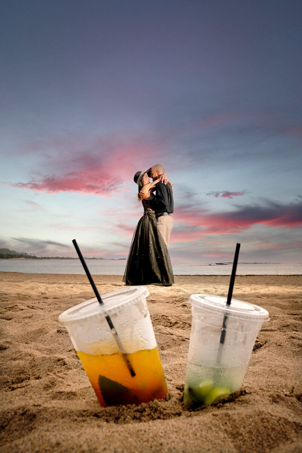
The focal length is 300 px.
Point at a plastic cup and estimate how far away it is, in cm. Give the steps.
Location: (108, 350)
Edges: (95, 298), (139, 403)
Size in the image = sqrt((139 - 95)**2 + (403 - 298)**2) = 114 px
Real size ~ 12.4 cm
Distance = focal length * real size / size in the image = 300 * 12.4 / 114 = 32.6 cm
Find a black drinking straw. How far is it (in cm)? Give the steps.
Location: (102, 303)
Edges: (74, 239), (133, 376)
Size in the image = sqrt((133 - 74)**2 + (376 - 239)**2) = 149 px
Real size ~ 16.2 cm
Distance = focal length * real size / size in the image = 300 * 16.2 / 149 = 32.6 cm
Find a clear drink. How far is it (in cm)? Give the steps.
Location: (219, 346)
Edges: (201, 404), (234, 299)
Size in the image = sqrt((234 - 201)**2 + (404 - 299)**2) = 110 px
Real size ~ 11.9 cm
Distance = focal length * real size / size in the image = 300 * 11.9 / 110 = 32.5 cm
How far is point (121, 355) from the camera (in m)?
0.318
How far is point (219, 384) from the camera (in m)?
0.319
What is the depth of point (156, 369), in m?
0.337
